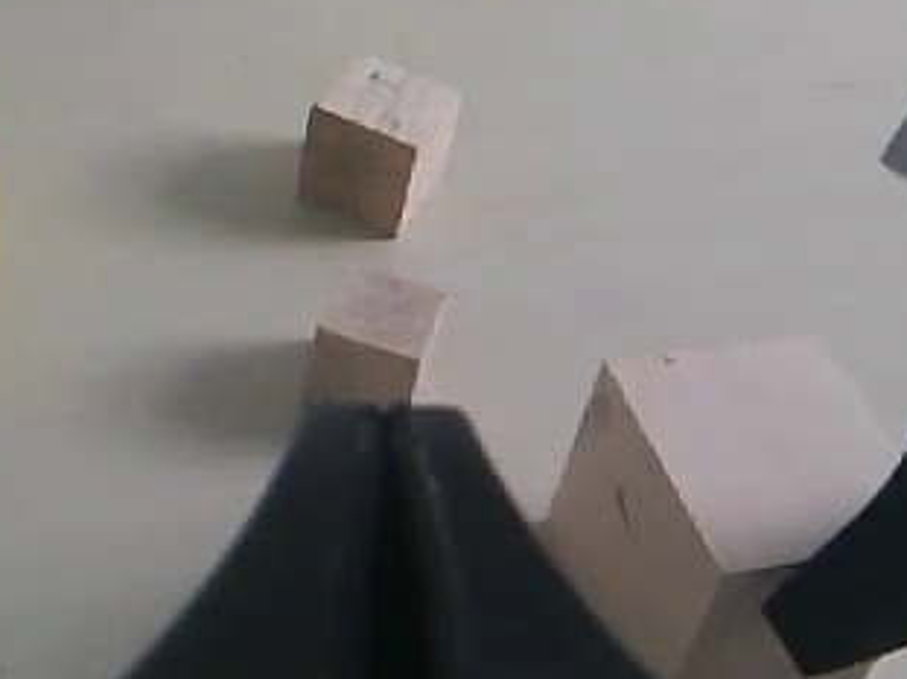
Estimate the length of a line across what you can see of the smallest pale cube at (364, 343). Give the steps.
True size ≈ 3.7 cm
Edges: (320, 329), (422, 363)
Apparent size = √((422 - 320)² + (363 - 329)²) = 108 px
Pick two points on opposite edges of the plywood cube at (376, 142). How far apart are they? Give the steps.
True size ≈ 6.5 cm
Edges: (346, 213), (407, 71)
Apparent size = √((407 - 346)² + (213 - 71)²) = 155 px
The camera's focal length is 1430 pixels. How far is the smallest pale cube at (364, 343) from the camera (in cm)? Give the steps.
Distance = focal length × true size / apparent size = 1430 × 3.7 / 108 = 49.0 cm
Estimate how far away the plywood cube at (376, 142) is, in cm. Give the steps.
Distance = focal length × true size / apparent size = 1430 × 6.5 / 155 = 60.0 cm
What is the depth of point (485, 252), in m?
0.601
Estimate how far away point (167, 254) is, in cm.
56.7
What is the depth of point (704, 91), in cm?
73.0
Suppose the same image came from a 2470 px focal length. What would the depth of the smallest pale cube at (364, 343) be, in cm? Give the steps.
Distance = focal length × true size / apparent size = 2470 × 3.7 / 108 = 84.6 cm
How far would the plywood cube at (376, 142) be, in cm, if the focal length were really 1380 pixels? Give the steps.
Distance = focal length × true size / apparent size = 1380 × 6.5 / 155 = 57.9 cm
